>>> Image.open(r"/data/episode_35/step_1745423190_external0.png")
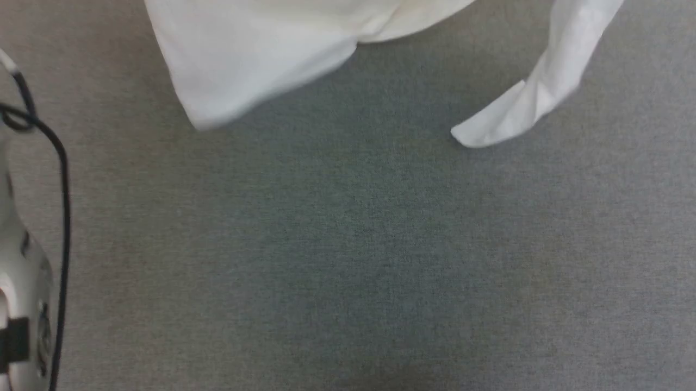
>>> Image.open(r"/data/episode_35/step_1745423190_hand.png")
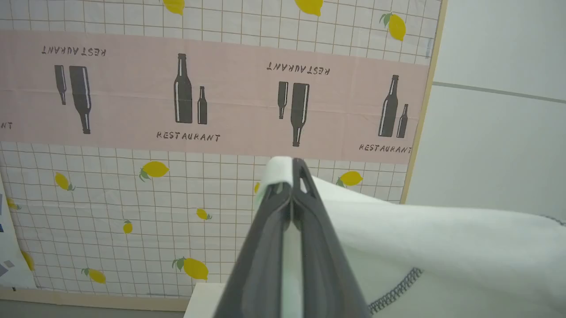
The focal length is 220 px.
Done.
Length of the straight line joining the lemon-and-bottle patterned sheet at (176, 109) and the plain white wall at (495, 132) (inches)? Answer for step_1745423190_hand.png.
47.7 in or so.
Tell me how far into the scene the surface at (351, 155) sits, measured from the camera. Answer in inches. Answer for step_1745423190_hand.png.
That's 26.7 in.
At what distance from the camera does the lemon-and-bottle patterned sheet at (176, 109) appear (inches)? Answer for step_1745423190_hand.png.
Looks like 23.3 in.
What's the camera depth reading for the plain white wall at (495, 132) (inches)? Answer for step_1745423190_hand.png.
I'd say 34.2 in.
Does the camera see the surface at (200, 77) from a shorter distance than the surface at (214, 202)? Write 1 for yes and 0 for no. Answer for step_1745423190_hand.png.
1
